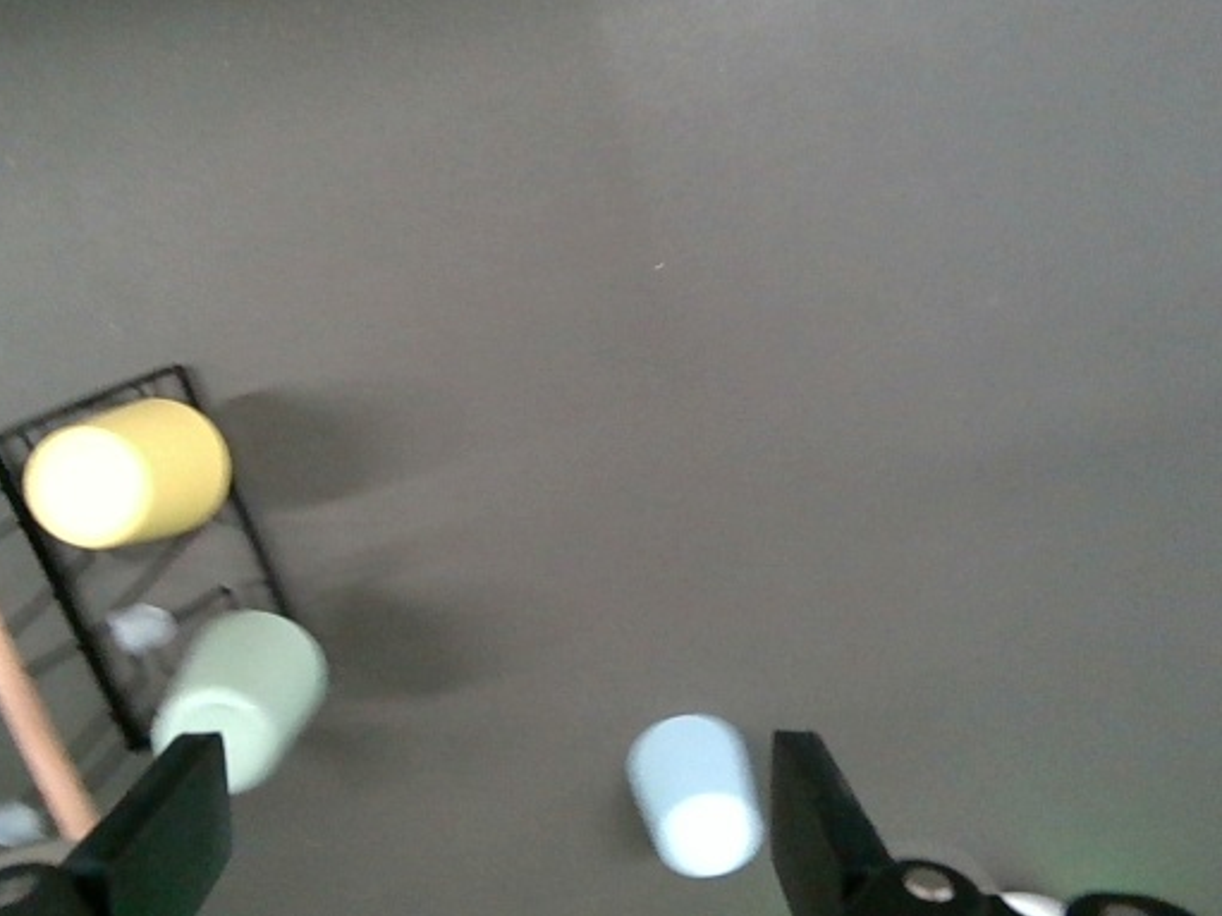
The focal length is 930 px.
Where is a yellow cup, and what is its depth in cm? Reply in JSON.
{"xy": [139, 472], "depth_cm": 42.6}
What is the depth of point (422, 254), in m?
0.560
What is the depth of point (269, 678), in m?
0.476
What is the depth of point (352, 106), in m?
0.541
